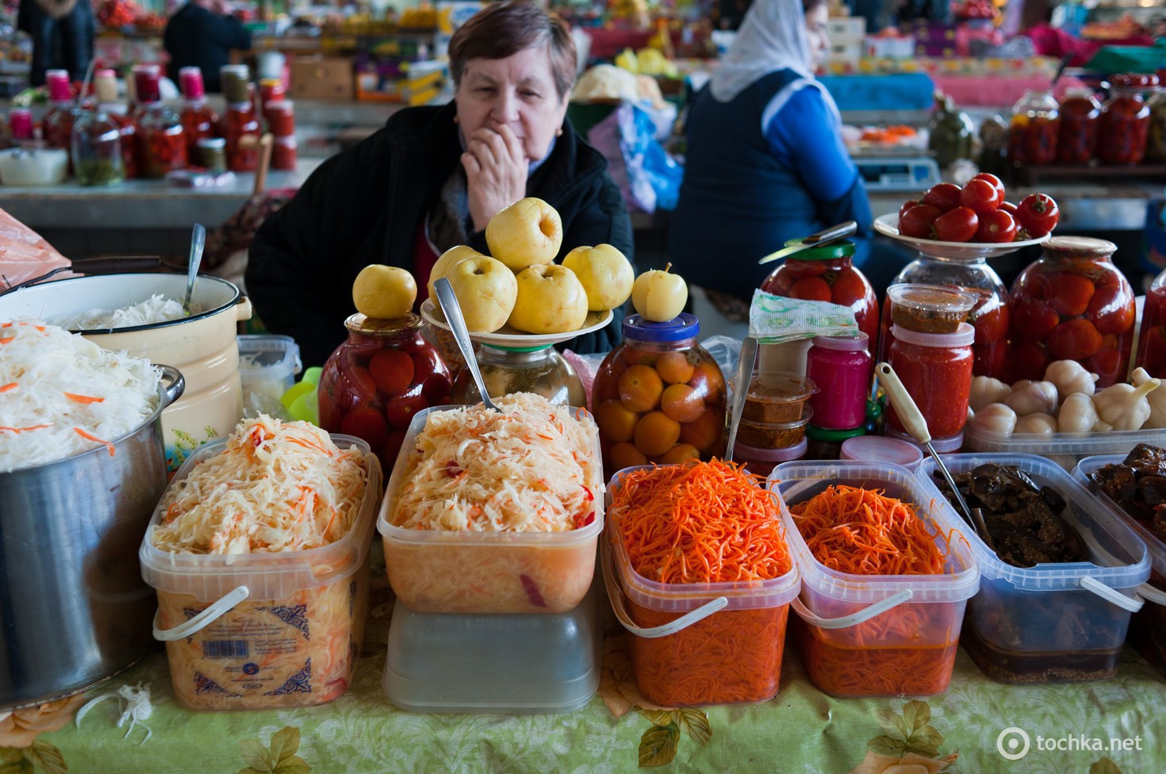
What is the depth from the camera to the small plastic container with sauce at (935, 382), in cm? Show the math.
Opposite edges: (935, 334), (935, 442)
True size across the view ~ 19.0 cm
Apparent size = 442 - 334 = 108 px
Focal length ~ 870 px
Distance from the camera = focal length * true size / apparent size = 870 * 19.0 / 108 = 153.1 cm
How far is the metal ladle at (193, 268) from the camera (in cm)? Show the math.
Opposite edges: (200, 224), (187, 314)
True size across the view ~ 16.5 cm
Apparent size = sqrt((200 - 187)**2 + (314 - 224)**2) = 91 px
Distance from the camera = focal length * true size / apparent size = 870 * 16.5 / 91 = 157.7 cm
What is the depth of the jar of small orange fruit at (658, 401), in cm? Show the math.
Opposite edges: (634, 314), (634, 466)
True size across the view ~ 25.4 cm
Apparent size = 466 - 314 = 152 px
Distance from the camera = focal length * true size / apparent size = 870 * 25.4 / 152 = 145.4 cm
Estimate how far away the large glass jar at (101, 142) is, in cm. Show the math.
Opposite edges: (97, 108), (97, 185)
True size across the view ~ 37.0 cm
Apparent size = 185 - 108 = 77 px
Distance from the camera = focal length * true size / apparent size = 870 * 37.0 / 77 = 418.1 cm
